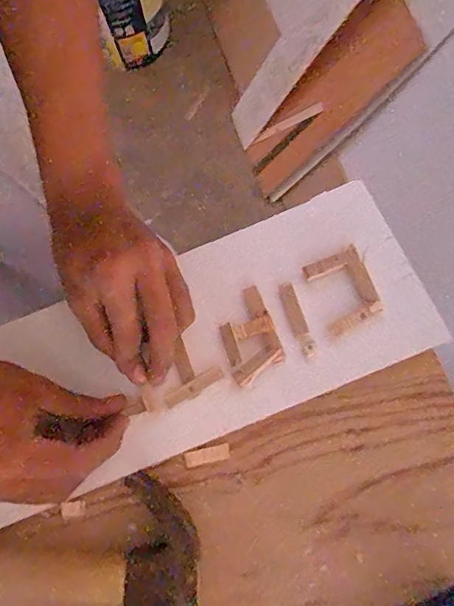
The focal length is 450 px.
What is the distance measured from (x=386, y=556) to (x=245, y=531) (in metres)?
0.099

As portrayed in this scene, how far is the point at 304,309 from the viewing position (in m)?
0.346

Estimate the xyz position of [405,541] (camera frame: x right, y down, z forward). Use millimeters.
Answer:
(125, 166, 313)

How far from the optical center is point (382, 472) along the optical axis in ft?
1.075

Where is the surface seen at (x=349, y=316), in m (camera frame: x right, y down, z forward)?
(0.093, 0.010, 0.339)

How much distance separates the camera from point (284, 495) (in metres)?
0.328

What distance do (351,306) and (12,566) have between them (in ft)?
1.014

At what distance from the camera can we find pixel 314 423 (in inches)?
13.28

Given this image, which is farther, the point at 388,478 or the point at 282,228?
the point at 282,228

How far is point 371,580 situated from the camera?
0.306 metres

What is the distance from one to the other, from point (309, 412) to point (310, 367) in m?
0.034

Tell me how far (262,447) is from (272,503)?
0.128ft

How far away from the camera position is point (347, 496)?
326 mm

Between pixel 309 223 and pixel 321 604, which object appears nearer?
pixel 321 604

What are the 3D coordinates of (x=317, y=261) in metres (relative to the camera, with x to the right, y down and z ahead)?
(0.071, -0.033, 0.351)

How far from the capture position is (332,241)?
0.354 metres

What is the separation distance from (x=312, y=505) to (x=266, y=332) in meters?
0.129

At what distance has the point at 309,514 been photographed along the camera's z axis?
32.3 cm

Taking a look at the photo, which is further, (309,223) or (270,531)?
(309,223)

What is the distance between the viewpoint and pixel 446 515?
1.030 feet

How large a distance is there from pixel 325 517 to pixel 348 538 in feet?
0.066
